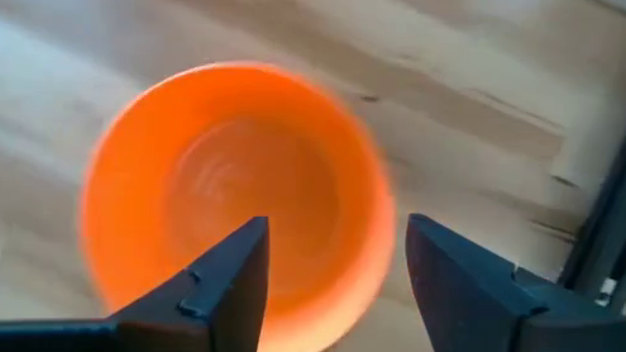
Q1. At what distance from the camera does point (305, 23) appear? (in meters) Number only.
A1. 0.201

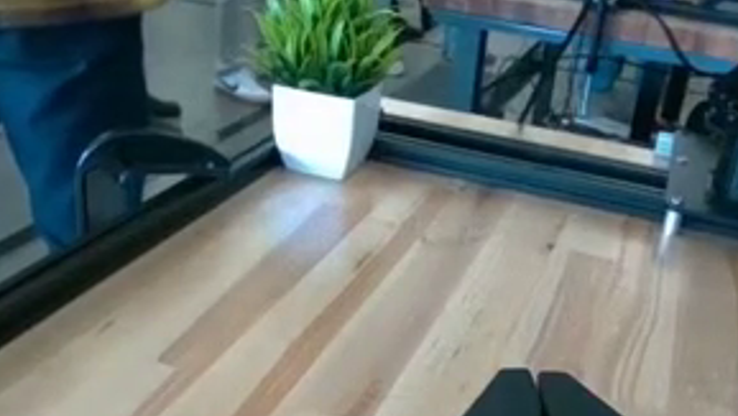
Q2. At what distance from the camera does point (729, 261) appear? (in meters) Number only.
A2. 0.583

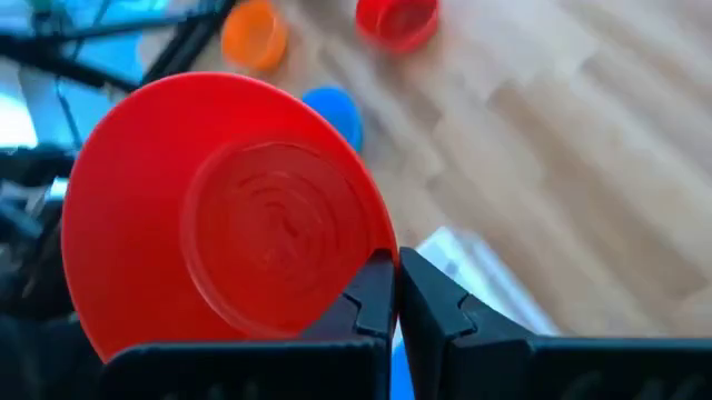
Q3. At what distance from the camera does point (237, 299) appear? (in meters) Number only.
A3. 0.153

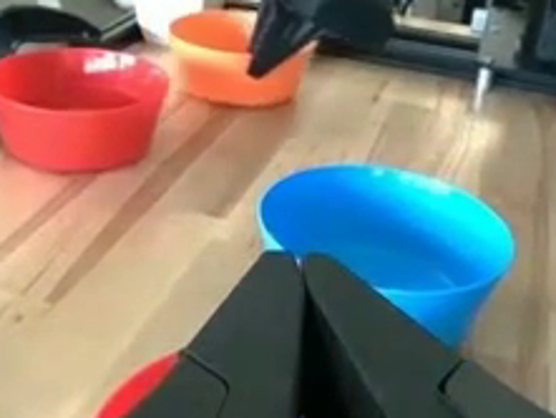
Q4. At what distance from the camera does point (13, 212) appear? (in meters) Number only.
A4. 0.461

